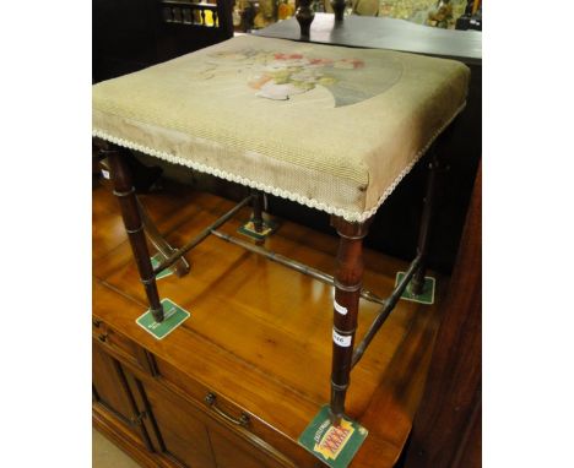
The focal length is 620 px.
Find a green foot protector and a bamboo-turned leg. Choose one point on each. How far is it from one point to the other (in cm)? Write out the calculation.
Green foot protector: at (167, 322), depth ~ 135.6 cm
Bamboo-turned leg: at (346, 310), depth ~ 93.3 cm
Difference across the image ~ 36.1 cm
Depth difference = 135.6 - 93.3 = 42.3 cm
Total distance = sqrt(difference across the image**2 + depth difference**2) = sqrt(36.1**2 + 42.3**2) = 55.6 cm
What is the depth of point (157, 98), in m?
0.981
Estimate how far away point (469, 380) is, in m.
0.883
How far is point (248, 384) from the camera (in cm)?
119.9
